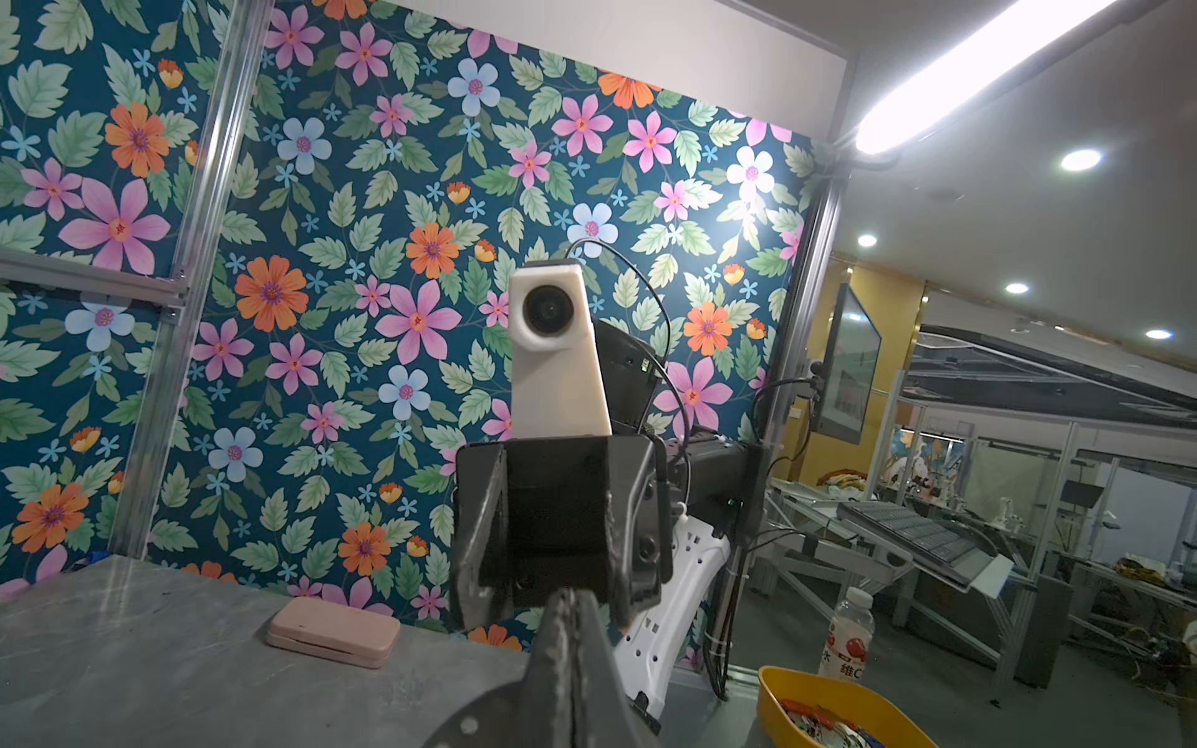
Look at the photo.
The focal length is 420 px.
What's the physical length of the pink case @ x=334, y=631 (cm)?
Approximately 16.6cm.
